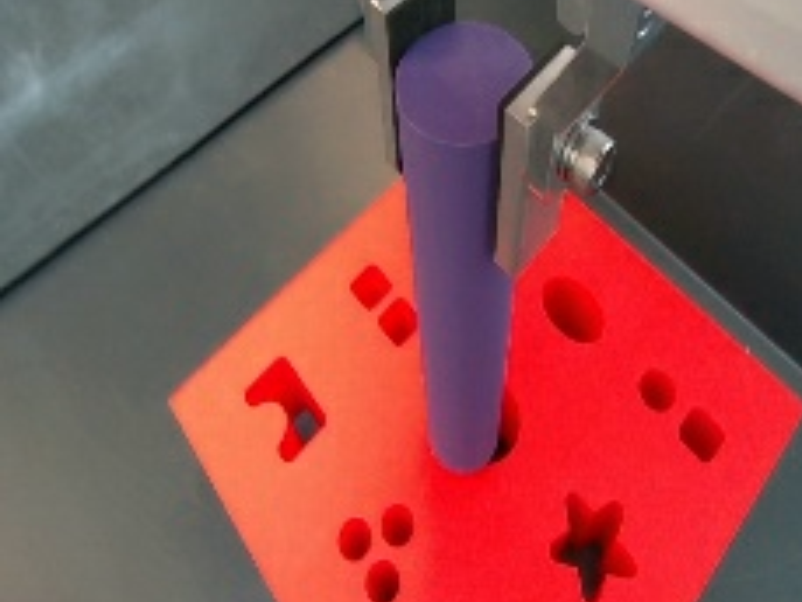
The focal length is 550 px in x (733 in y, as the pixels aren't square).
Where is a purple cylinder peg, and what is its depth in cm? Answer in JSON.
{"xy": [453, 85], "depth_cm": 12.4}
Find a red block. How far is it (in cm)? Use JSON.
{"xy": [639, 439], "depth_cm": 25.9}
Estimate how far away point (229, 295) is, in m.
0.364
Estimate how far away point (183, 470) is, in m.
0.315
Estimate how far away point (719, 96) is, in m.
0.295
